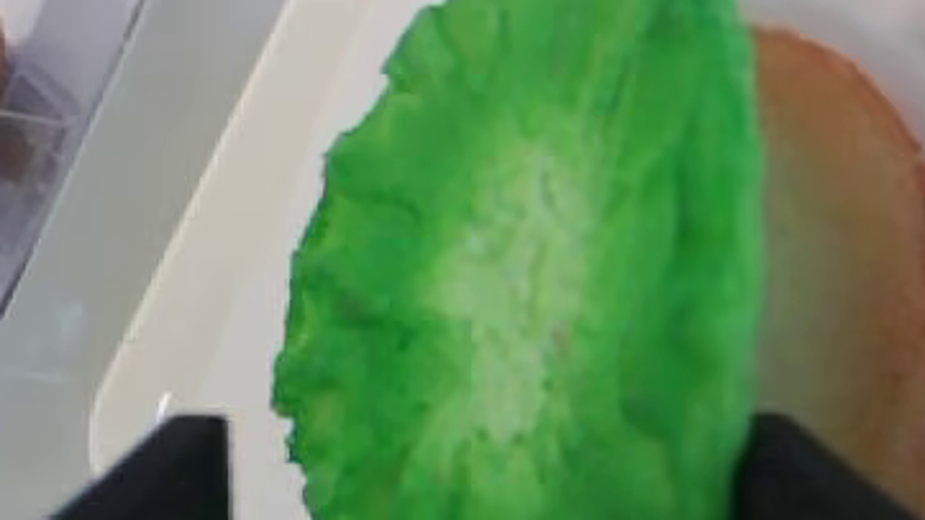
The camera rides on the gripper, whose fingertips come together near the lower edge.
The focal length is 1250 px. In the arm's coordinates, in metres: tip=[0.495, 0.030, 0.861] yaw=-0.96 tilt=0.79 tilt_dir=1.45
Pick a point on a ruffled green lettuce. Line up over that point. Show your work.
Ruffled green lettuce: at (536, 331)
Spot straight below the gripper: (525, 491)
Error right in the picture: about 0.001 m
Error up in the picture: about 0.017 m
Picture right, in the arm's axes = (cos(yaw), sin(yaw)) = (cos(-0.96), sin(-0.96)) = (0.574, -0.819)
Picture up, in the arm's axes = (-sin(yaw), cos(yaw)) = (0.819, 0.574)
Move = error right * picture right + error up * picture up = 0.001 * (0.574, -0.819) + 0.017 * (0.819, 0.574) = (0.014, 0.009) m
Target = tip + move = (0.495, 0.030) + (0.014, 0.009) = (0.509, 0.039) m
Length of the move = sqrt(0.014^2 + 0.009^2) = 0.017 m
Lined up to begin with (within 0.02 m)? 0.017 < 0.02, so yes
